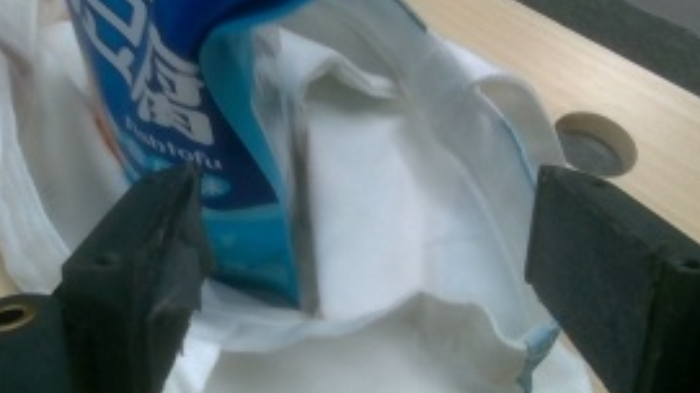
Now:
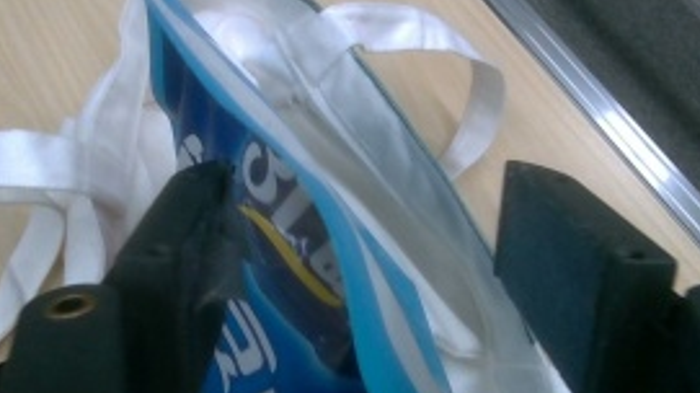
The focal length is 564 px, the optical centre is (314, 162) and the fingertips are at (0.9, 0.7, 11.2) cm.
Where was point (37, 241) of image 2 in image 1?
out of view
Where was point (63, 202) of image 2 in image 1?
out of view
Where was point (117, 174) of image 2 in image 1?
[16, 33]
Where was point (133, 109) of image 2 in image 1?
out of view
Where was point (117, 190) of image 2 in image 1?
[18, 43]
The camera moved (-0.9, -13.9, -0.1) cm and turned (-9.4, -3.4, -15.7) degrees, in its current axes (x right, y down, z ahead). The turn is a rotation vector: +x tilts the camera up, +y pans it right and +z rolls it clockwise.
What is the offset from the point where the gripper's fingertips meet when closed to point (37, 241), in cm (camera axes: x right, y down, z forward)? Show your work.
Same point in image 1: out of view, so can't triangulate
Estimated depth ≈ 30.0 cm
Right of the camera = (x - centre x) · depth / focal length = (37 - 314) · 30.0 / 564 = -14.7 cm
Down from the camera = (y - centre y) · depth / focal length = (241 - 162) · 30.0 / 564 = 4.2 cm
Offset = (right, down, depth) - fingertips = (-14.7, 4.2, 30.0) - (0.9, 0.7, 11.2) = (-15.6, 3.5, 18.8) cm
Is that point where the fingertips would close? no
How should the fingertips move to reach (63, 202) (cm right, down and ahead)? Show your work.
Same point in image 1: out of view, so can't triangulate
Estimated depth ≈ 29.3 cm
Right of the camera = (x - centre x) · depth / focal length = (63 - 314) · 29.3 / 564 = -13.0 cm
Down from the camera = (y - centre y) · depth / focal length = (202 - 162) · 29.3 / 564 = 2.1 cm
Offset = (right, down, depth) - fingertips = (-13.0, 2.1, 29.3) - (0.9, 0.7, 11.2) = (-13.9, 1.4, 18.1) cm
Is that point where the fingertips would close? no
